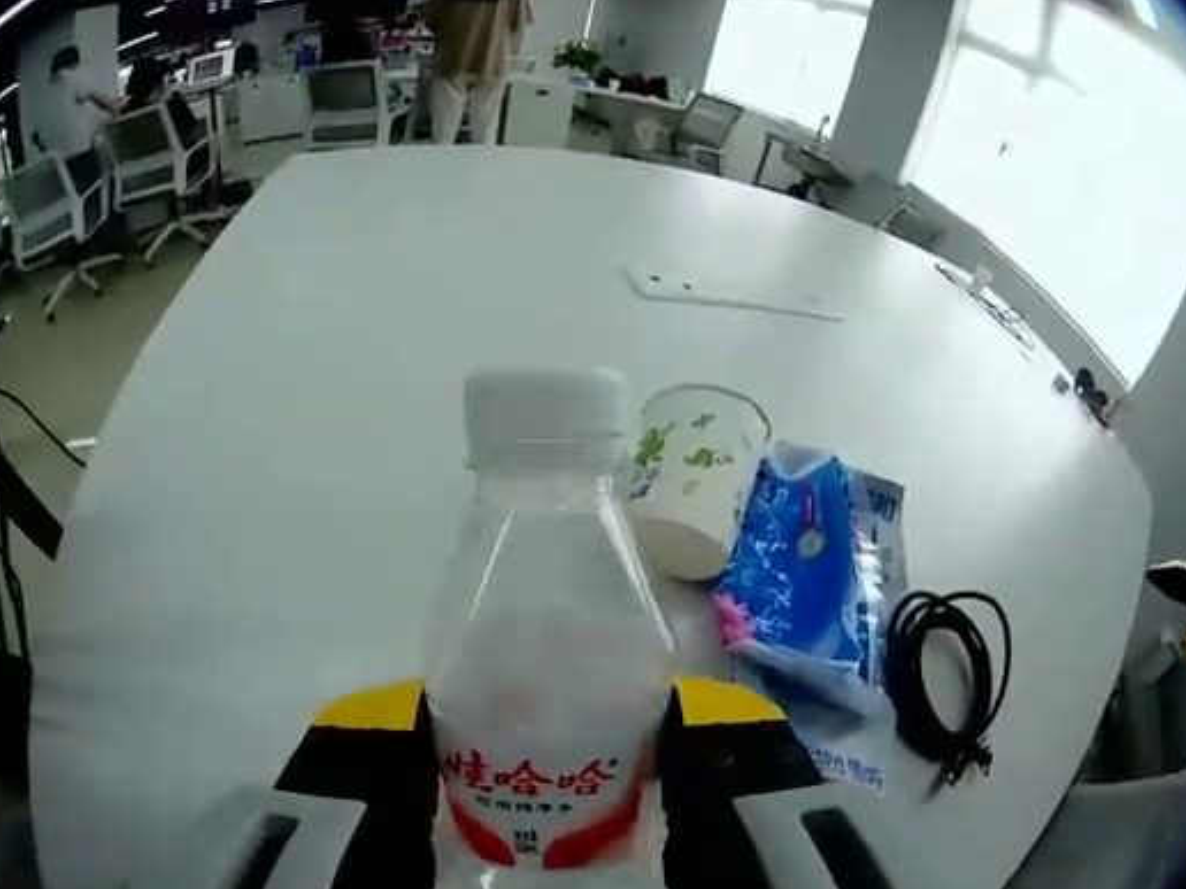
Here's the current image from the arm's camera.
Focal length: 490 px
Operator: width of the paper cup at (x=702, y=439) (mm)? Leave out the unit.
Robot: 53
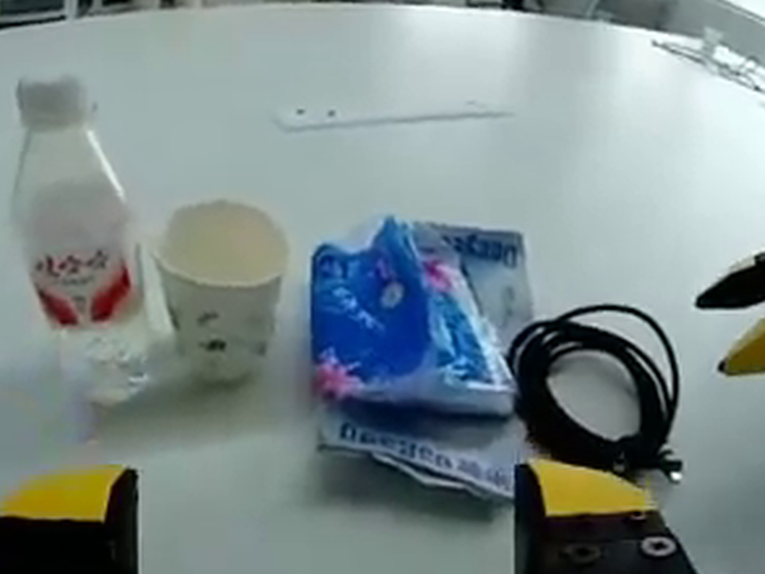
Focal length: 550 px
Operator: width of the white paper cup (mm)? Leave out the unit.
Robot: 55
